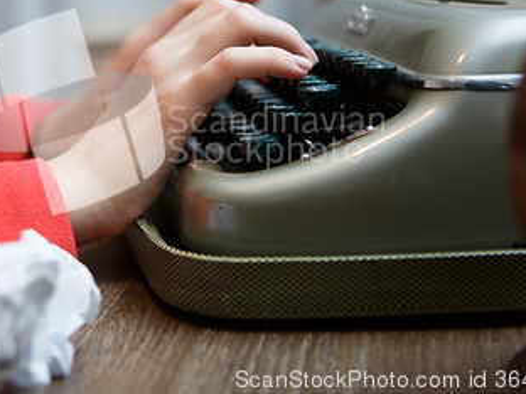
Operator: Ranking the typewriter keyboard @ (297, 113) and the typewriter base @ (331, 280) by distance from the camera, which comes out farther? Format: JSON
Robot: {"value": "typewriter keyboard"}
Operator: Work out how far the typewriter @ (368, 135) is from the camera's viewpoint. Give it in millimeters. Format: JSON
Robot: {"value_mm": 557}
